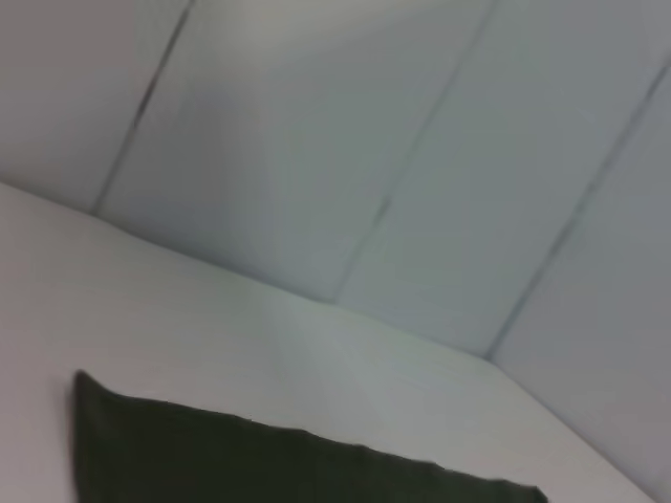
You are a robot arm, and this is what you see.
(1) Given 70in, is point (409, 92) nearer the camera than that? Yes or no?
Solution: Yes.
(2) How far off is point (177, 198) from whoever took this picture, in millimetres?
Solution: 890mm.
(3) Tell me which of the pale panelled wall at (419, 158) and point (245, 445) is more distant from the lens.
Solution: The pale panelled wall at (419, 158).
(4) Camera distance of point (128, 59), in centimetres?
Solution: 80.6cm.
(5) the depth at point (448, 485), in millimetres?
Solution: 617mm.
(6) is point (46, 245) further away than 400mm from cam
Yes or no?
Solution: Yes.
